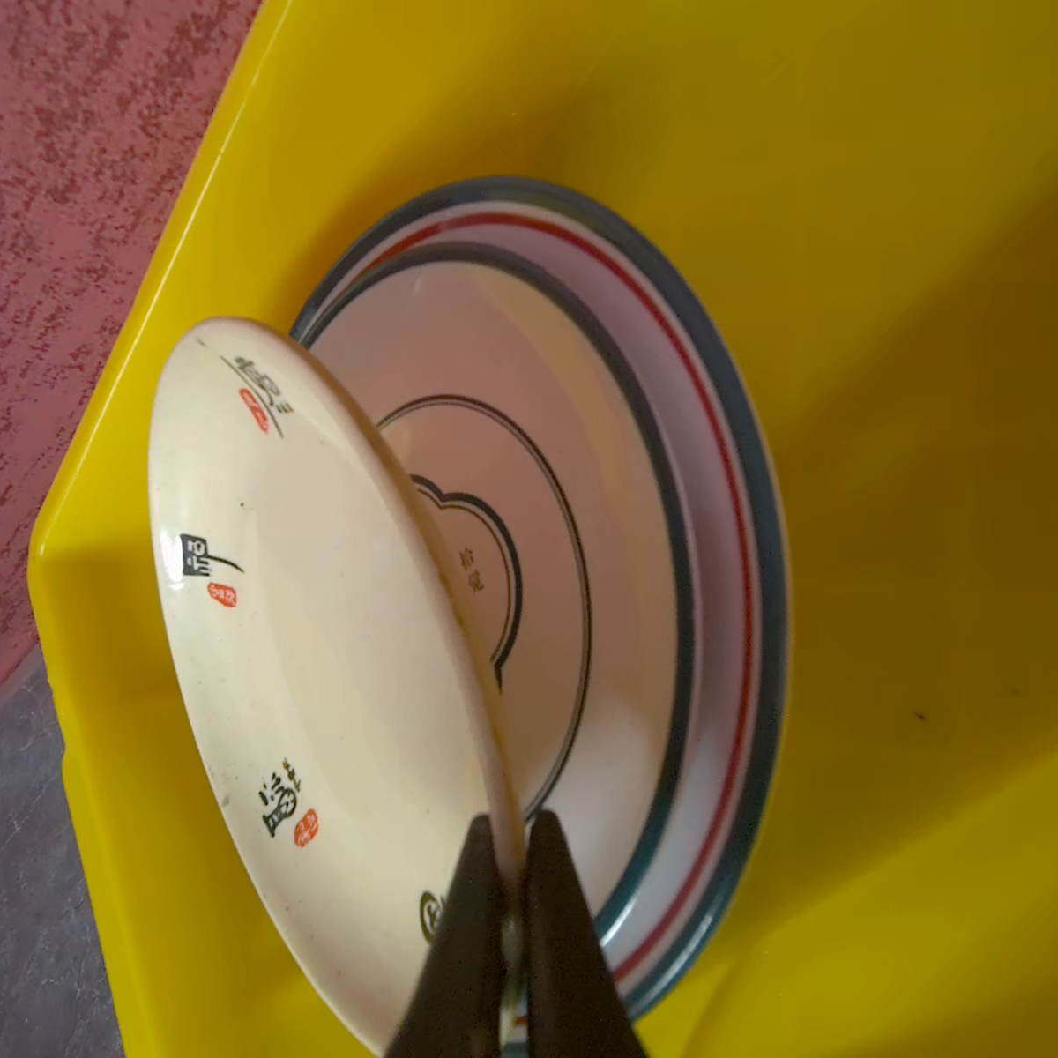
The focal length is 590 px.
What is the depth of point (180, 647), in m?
0.17
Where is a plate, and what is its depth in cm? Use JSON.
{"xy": [505, 324], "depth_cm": 14.4}
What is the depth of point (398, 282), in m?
0.17
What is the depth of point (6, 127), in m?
0.20
